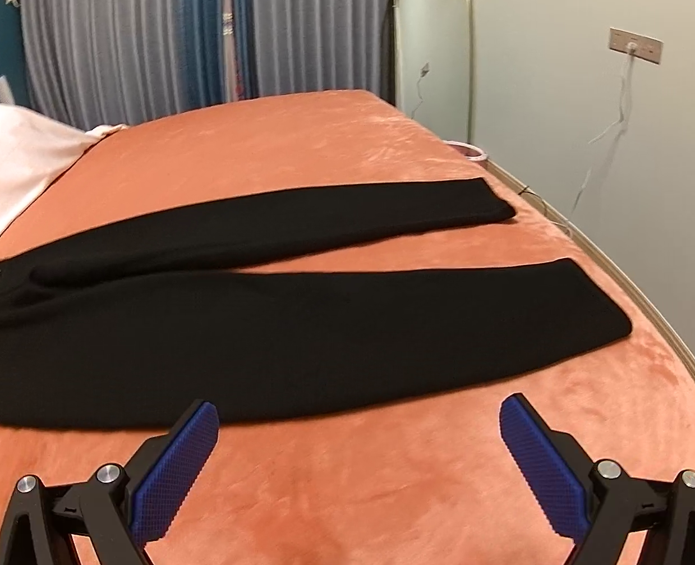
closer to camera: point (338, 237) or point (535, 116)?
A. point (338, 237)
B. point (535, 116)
A. point (338, 237)
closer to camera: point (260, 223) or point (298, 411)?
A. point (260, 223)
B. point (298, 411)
B. point (298, 411)
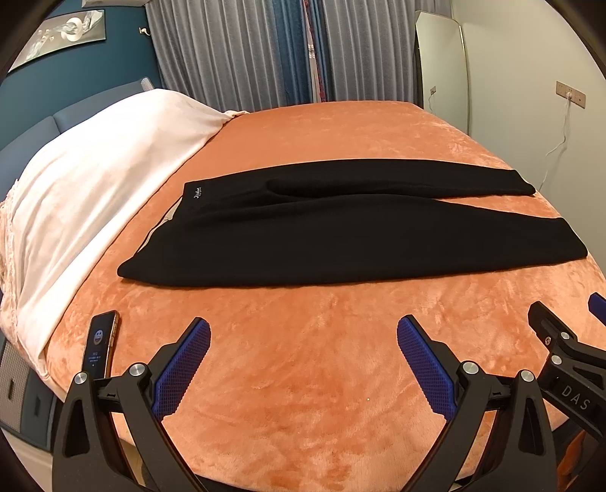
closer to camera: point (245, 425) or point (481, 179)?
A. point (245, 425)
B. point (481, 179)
A. point (245, 425)
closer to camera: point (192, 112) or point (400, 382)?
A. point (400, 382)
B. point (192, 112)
A. point (400, 382)
